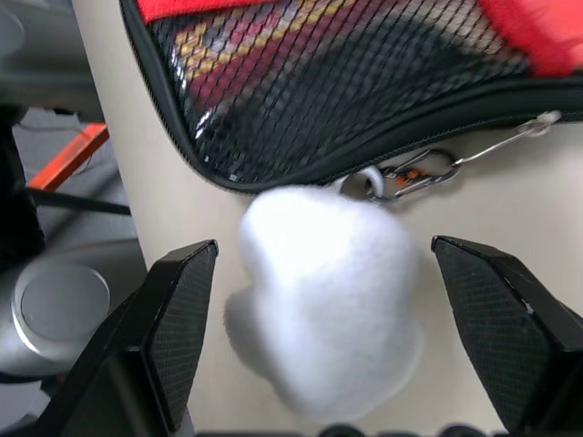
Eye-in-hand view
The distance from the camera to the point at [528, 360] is 65 mm.
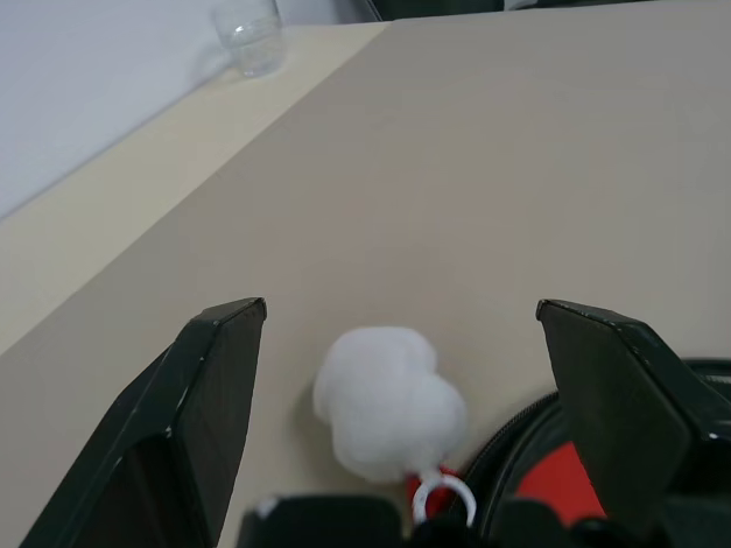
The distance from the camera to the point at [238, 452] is 80 mm.
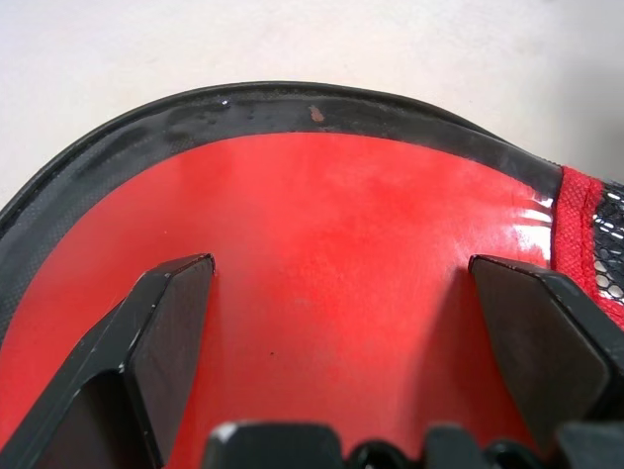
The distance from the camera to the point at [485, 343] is 97 mm.
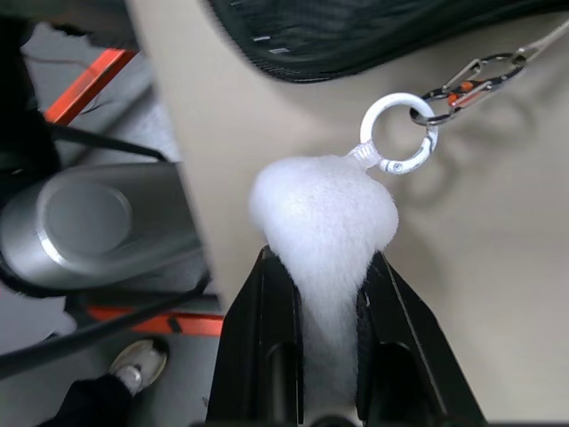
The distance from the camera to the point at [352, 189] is 79 mm.
